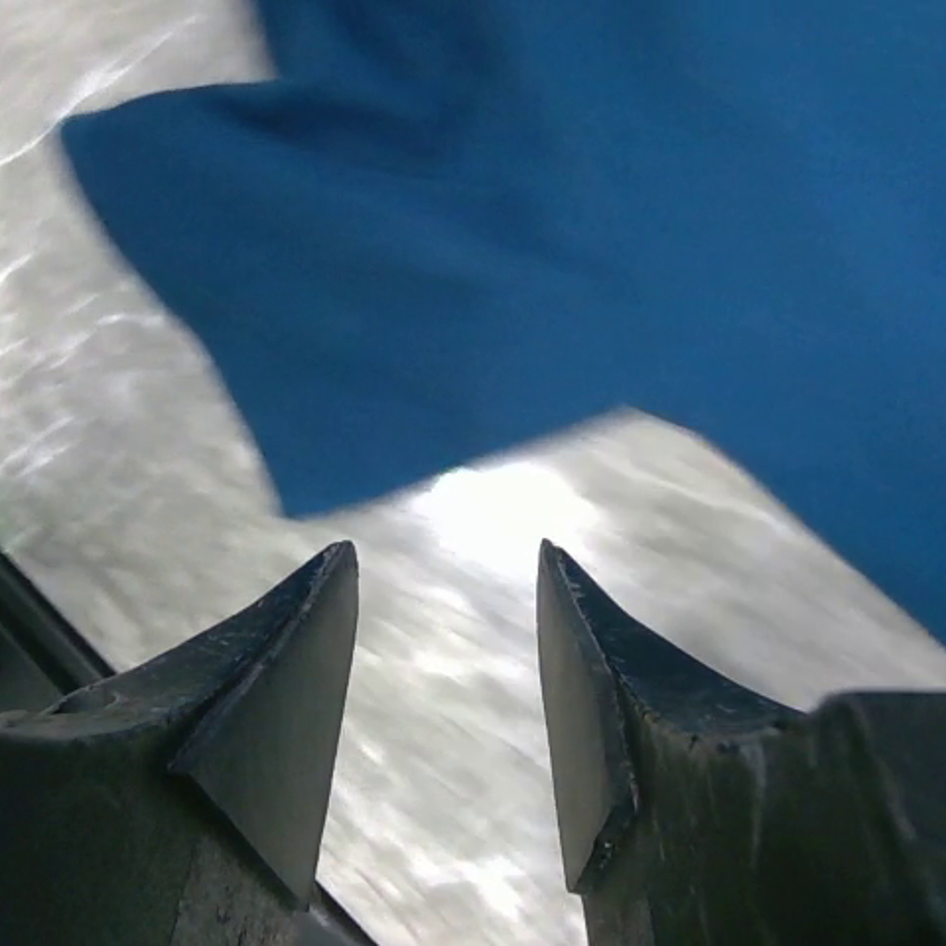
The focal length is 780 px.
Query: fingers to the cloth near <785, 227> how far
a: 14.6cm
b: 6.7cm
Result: a
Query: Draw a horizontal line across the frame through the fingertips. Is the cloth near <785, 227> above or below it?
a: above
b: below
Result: a
